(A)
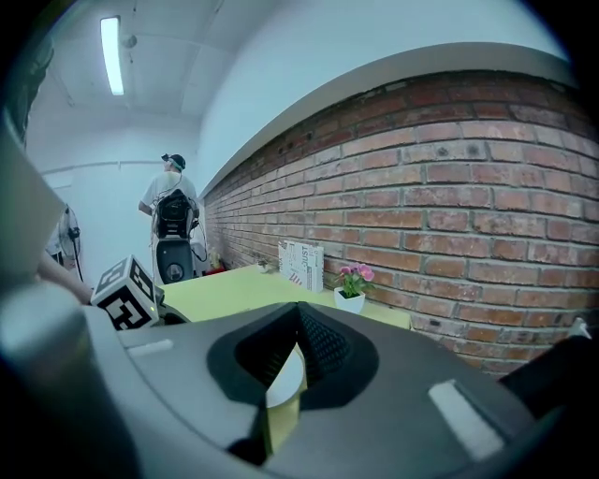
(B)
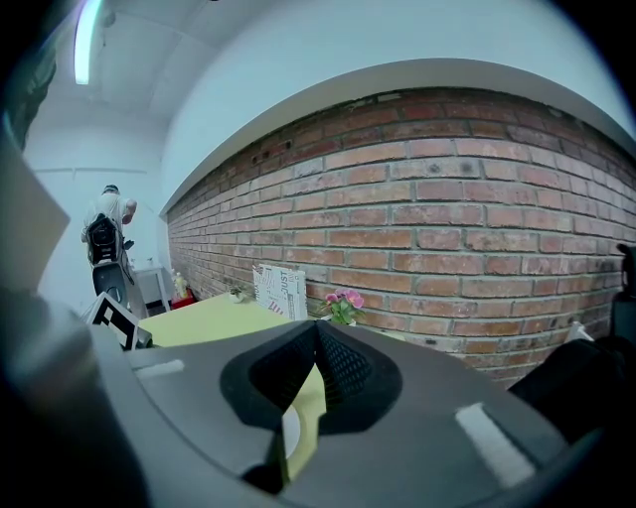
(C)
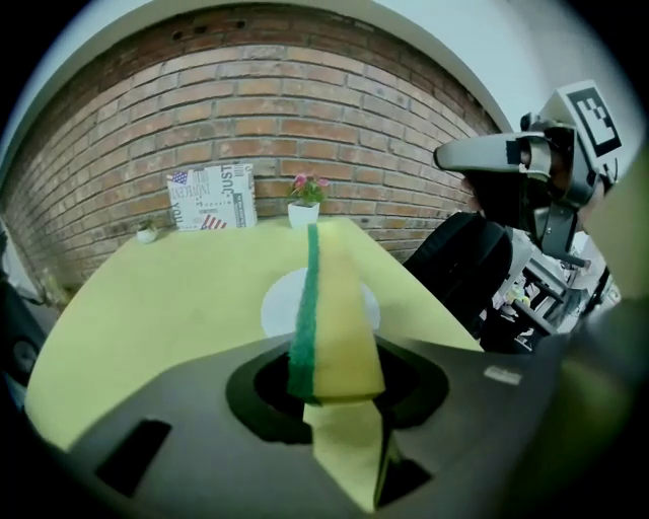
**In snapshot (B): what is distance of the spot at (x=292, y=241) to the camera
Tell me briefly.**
20.4 in or so.

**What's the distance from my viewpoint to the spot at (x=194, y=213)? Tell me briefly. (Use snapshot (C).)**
13.6 in or so.

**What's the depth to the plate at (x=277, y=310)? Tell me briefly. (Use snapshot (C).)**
The plate at (x=277, y=310) sits about 7.2 in away.

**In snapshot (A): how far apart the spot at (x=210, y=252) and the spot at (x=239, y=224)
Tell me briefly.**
Approximately 26.4 in.

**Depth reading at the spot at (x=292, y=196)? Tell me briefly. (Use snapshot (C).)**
It's 14.6 in away.

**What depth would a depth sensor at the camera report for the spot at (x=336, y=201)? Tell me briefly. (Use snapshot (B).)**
16.8 in from the camera.

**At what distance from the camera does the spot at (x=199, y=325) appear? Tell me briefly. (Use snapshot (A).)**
That's 2.4 in.

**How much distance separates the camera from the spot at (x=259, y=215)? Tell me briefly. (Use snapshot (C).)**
The camera is 18.0 in from the spot at (x=259, y=215).

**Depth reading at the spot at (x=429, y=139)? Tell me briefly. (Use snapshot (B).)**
Estimated at 11.0 in.

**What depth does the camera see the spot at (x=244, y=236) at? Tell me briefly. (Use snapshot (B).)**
Looks like 25.7 in.

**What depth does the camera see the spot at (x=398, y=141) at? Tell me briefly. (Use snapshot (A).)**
About 12.2 in.

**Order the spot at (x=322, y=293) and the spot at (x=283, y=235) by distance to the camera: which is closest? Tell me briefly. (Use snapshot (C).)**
The closer one is the spot at (x=322, y=293).

